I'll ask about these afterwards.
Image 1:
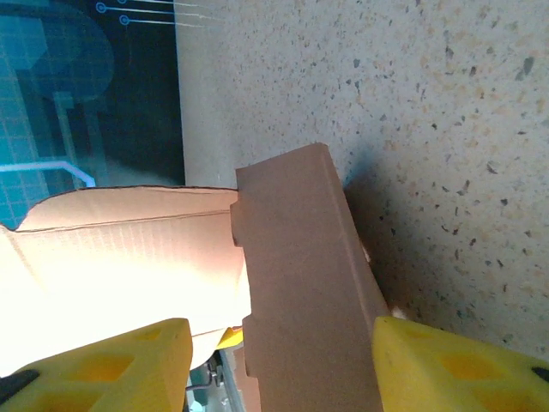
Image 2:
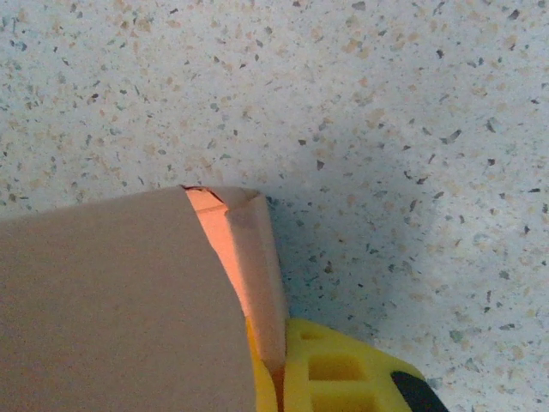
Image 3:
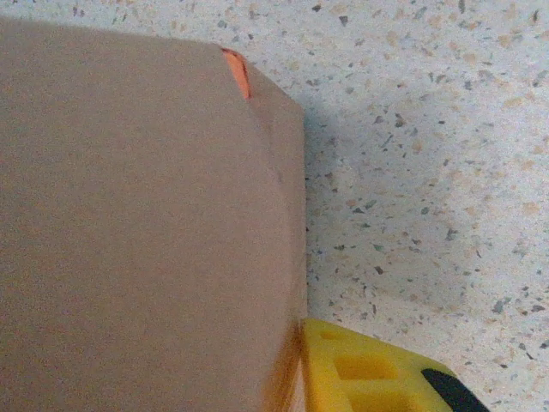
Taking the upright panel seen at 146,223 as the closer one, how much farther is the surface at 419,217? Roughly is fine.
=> About 5 cm.
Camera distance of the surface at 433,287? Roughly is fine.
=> About 10 cm.
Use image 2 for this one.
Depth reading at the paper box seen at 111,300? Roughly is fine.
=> About 5 cm.
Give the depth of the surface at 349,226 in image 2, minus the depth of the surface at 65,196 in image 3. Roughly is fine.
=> 6 cm.
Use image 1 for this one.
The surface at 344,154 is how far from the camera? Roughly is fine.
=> About 16 cm.
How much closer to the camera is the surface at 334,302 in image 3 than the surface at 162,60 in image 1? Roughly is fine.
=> 61 cm.
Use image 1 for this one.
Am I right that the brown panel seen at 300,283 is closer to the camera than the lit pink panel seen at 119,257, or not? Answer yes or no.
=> Yes.
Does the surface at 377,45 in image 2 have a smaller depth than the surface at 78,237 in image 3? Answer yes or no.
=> No.
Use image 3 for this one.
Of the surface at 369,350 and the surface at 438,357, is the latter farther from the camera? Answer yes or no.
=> Yes.
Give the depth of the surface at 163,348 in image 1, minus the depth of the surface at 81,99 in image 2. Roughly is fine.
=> -4 cm.
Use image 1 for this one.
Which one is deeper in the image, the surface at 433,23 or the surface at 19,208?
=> The surface at 19,208.
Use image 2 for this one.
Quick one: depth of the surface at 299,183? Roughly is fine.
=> About 10 cm.
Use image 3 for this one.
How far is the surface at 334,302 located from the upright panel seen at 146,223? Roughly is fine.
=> About 8 cm.
